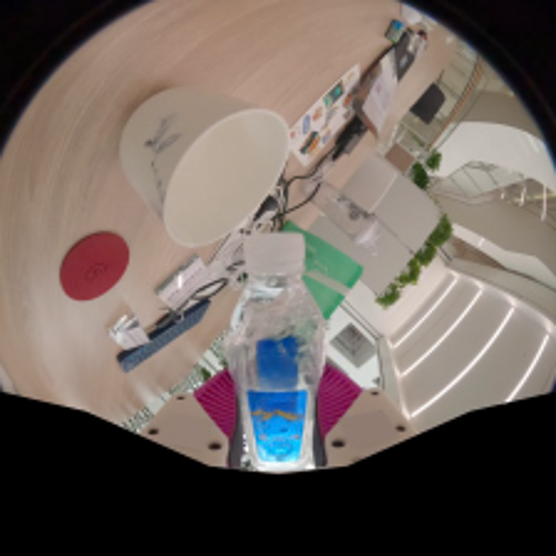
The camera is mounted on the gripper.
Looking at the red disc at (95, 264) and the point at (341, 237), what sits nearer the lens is the red disc at (95, 264).
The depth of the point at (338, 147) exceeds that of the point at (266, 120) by 0.31 metres.
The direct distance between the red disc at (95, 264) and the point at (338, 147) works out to 0.49 metres.
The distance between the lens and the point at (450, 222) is 2.21 metres.
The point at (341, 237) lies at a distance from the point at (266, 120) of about 2.83 metres.
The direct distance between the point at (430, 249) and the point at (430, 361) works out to 3.75 metres.
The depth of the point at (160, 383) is 0.76 metres.
